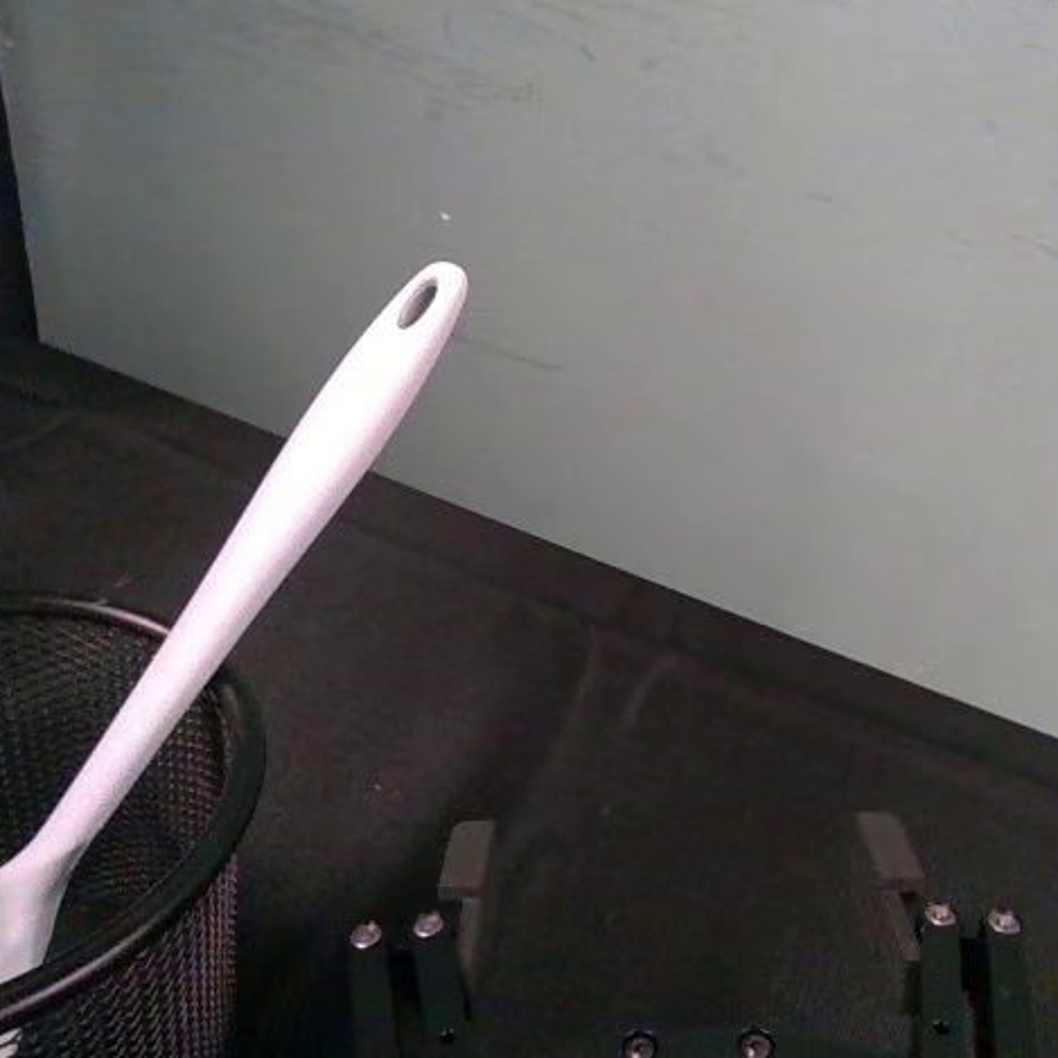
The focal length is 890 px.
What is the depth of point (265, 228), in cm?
73.9
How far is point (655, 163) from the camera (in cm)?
61.6
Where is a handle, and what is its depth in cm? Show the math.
Pixel: (377, 380)
Endpoints: (58, 859), (452, 268)
Size in the image = sqrt((452 - 58)^2 + (859 - 268)^2) = 710 px
True size ≈ 13.1 cm
Depth = focal length * true size / size in the image = 890 * 13.1 / 710 = 16.4 cm
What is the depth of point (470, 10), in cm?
60.9
